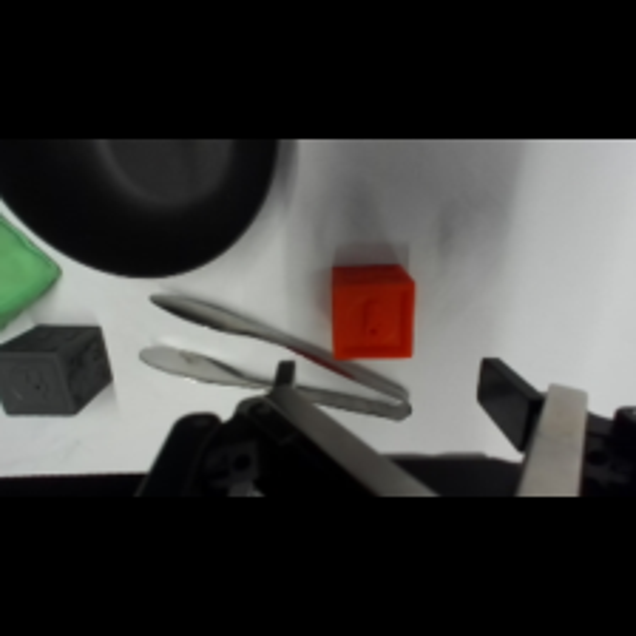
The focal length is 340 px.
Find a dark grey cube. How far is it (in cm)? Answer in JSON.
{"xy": [44, 370], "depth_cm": 25.2}
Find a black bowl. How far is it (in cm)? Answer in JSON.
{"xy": [143, 208], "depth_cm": 25.2}
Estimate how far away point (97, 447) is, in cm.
33.9
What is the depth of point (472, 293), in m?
0.274
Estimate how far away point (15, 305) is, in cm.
25.8
